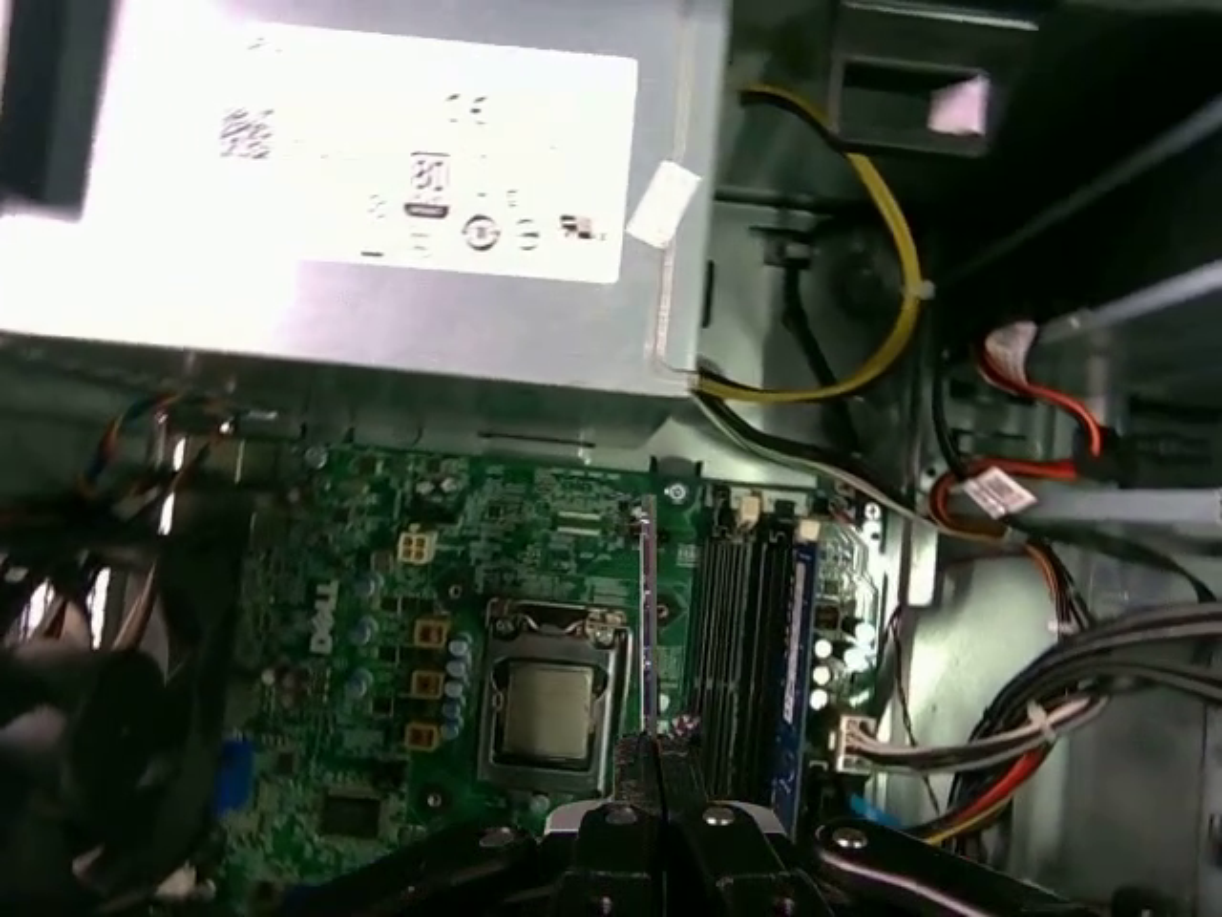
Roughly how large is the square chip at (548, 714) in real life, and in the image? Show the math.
Physical span ≈ 3.5 cm
Edge pixels: (543, 761), (554, 665)
Span in pixels = √((554 − 543)² + (761 − 665)²) = 97 px
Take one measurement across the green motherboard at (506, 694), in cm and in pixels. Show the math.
Physical span ≈ 15.6 cm
Edge pixels: (257, 675), (685, 709)
Span in pixels = √((685 − 257)² + (709 − 675)²) = 429 px
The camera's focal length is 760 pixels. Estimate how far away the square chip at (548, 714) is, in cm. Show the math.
Depth = focal length × physical span / span in pixels = 760 × 3.5 / 97 = 27.4 cm
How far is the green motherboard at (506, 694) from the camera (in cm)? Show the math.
Depth = focal length × physical span / span in pixels = 760 × 15.6 / 429 = 27.6 cm
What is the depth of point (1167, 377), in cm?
24.8
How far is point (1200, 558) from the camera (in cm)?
22.3
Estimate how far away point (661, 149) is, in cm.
13.8
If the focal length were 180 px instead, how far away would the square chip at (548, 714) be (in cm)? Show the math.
Depth = focal length × physical span / span in pixels = 180 × 3.5 / 97 = 6.5 cm
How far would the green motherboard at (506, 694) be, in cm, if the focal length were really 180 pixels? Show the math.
Depth = focal length × physical span / span in pixels = 180 × 15.6 / 429 = 6.5 cm
